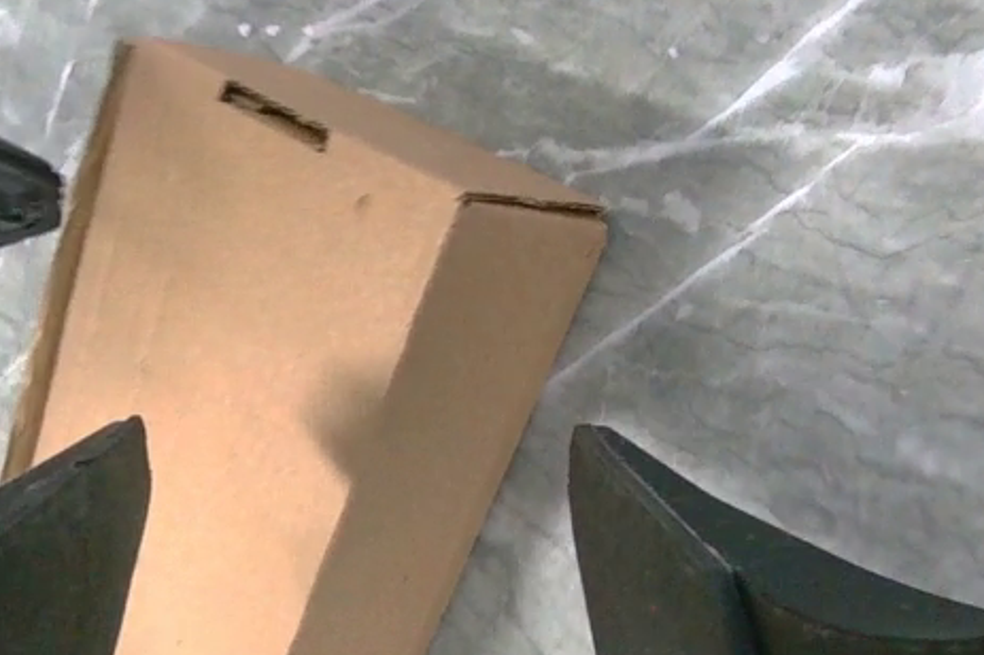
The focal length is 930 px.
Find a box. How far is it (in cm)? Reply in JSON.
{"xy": [324, 269], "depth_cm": 16.2}
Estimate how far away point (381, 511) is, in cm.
17.0
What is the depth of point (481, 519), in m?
0.202
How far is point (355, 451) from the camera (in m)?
0.159
